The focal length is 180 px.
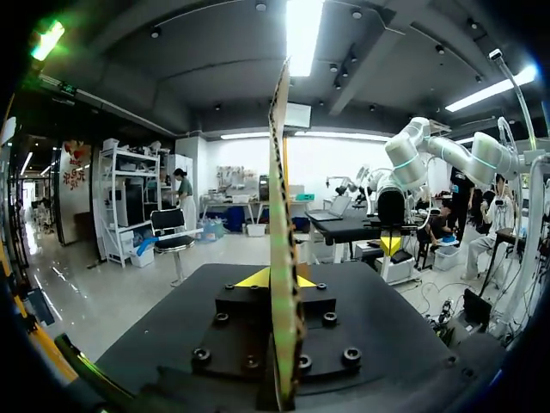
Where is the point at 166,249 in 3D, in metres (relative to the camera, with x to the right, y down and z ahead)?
(-0.855, 0.367, 1.191)

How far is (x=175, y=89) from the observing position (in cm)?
303.6

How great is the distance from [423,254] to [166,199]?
4675 millimetres

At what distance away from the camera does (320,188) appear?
15.201 ft

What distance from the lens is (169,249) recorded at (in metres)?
1.20

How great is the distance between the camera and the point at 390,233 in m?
0.33

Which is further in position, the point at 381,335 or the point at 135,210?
the point at 135,210

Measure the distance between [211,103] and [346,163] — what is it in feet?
13.10

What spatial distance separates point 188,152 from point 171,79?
2.16 m

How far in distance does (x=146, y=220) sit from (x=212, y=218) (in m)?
1.93

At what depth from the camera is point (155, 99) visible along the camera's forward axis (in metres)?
2.73

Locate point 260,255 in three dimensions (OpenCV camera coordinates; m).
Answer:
(-0.253, 0.864, 2.852)

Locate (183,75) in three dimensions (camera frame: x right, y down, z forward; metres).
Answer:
(-1.848, -2.515, 2.612)

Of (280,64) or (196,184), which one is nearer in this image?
(280,64)

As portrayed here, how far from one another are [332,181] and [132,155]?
4.51 metres

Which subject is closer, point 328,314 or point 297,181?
point 328,314

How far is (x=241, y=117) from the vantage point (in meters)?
4.45

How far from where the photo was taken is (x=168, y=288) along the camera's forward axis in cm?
161.2

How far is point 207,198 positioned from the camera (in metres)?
4.46

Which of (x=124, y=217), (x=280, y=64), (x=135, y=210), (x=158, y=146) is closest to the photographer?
(x=124, y=217)

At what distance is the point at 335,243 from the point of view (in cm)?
129.5

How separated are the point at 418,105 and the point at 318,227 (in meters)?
4.91

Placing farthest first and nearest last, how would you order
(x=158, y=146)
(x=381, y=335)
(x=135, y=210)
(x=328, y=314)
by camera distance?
(x=158, y=146) → (x=135, y=210) → (x=381, y=335) → (x=328, y=314)
